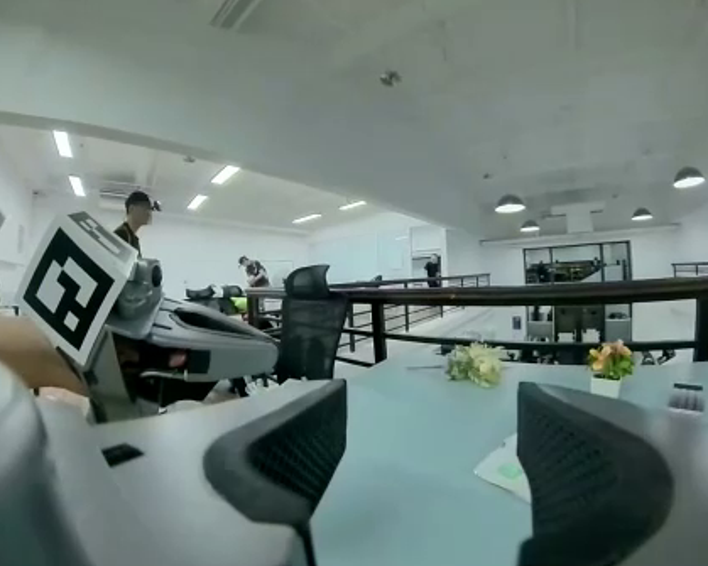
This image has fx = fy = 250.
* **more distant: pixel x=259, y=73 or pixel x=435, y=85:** pixel x=435, y=85
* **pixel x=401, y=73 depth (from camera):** 2.34 metres
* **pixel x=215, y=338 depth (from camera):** 0.19 metres
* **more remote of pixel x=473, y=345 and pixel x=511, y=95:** pixel x=511, y=95
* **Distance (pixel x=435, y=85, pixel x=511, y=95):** 1.03 metres
